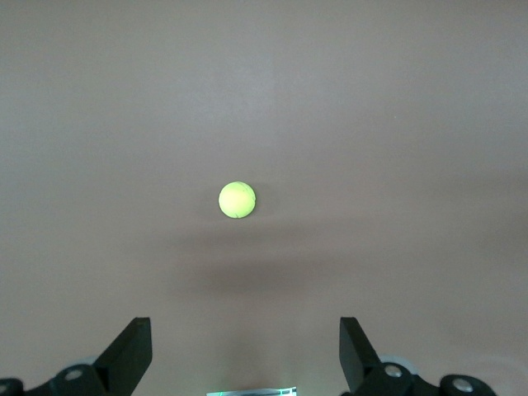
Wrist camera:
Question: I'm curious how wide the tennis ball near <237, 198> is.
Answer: 6.5 centimeters.

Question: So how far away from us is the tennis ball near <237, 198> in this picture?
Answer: 56.9 centimeters.

